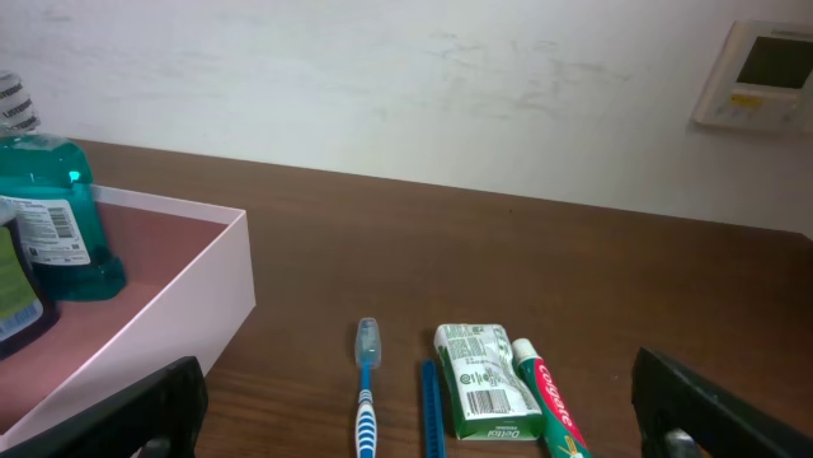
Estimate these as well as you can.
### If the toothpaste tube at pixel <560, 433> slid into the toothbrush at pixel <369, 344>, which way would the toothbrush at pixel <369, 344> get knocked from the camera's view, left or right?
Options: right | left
left

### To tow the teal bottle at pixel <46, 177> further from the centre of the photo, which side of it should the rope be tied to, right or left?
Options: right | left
left

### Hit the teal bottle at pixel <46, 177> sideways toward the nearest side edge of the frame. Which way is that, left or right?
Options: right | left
left

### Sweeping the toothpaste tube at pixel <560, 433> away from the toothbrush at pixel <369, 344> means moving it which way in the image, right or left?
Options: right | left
right

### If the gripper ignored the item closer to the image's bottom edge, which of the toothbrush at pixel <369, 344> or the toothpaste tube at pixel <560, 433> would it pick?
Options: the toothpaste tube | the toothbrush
the toothbrush

